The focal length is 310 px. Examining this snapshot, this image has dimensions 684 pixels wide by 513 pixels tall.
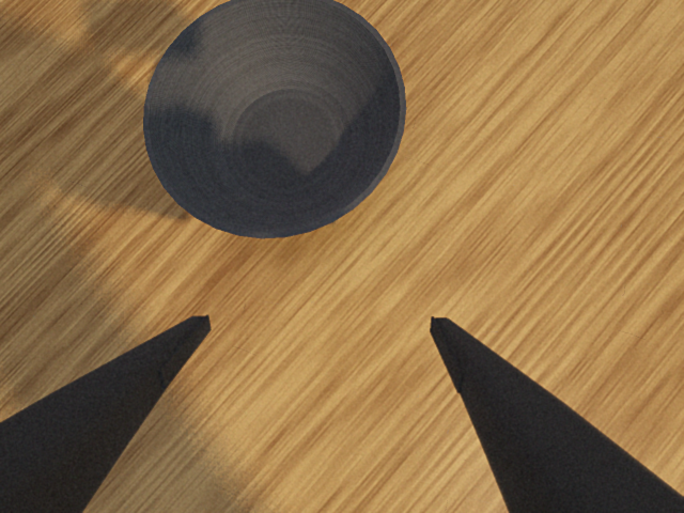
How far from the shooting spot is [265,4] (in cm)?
16.2

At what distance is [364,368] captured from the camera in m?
0.17

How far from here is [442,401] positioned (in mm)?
166

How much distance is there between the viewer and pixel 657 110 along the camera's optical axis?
0.18 metres

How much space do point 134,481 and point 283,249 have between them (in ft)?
0.50

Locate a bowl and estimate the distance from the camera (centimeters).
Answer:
(274, 115), 18.8 centimeters

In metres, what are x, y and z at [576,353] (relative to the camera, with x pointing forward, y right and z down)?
(0.165, 0.127, 0.052)

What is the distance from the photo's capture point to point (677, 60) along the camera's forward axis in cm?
18.3

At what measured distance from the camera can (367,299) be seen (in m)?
0.17

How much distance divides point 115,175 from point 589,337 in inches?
11.57

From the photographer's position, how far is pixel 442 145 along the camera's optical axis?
0.603 ft

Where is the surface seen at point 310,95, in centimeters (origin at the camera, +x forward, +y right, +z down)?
(18.8, -1.9, -9.9)

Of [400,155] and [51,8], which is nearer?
[400,155]

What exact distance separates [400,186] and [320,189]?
0.05 meters

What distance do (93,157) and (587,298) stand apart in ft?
1.01

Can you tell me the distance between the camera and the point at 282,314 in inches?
6.93

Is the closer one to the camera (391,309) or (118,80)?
(391,309)
